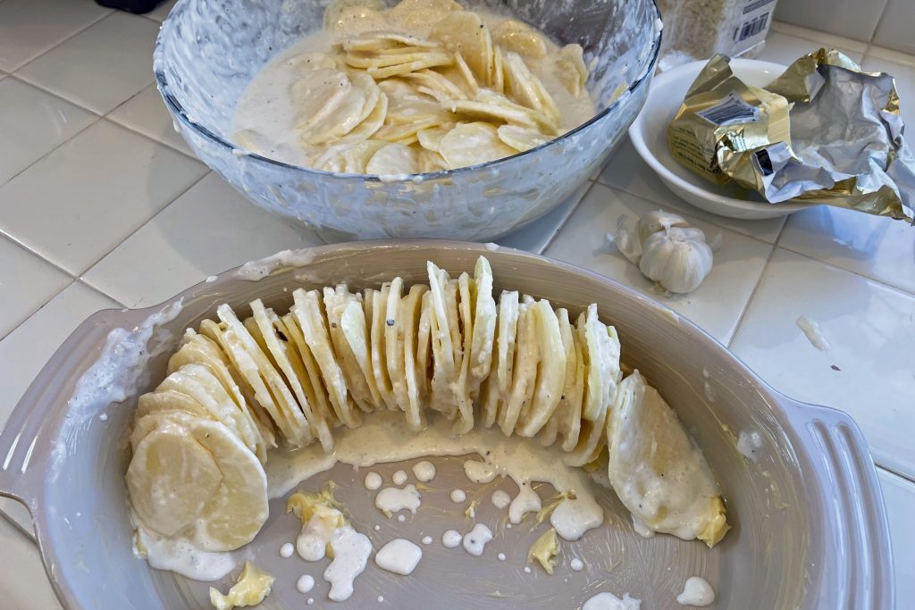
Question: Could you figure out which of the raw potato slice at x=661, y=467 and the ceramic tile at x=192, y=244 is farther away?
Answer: The ceramic tile, I'd say.

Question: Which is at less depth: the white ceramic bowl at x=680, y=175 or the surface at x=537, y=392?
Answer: The nearer one is the surface at x=537, y=392.

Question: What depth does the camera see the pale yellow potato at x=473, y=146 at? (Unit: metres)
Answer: 0.52 m, roughly.

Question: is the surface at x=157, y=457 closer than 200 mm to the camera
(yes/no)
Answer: No.

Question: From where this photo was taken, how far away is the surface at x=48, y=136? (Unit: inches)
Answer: That's 26 in.

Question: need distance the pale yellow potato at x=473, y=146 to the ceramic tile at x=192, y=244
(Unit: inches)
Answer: Straight line: 8 in.

